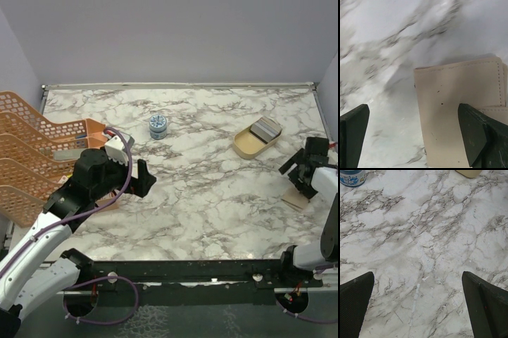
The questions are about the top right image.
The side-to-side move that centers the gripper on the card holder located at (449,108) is 0.032 metres right.
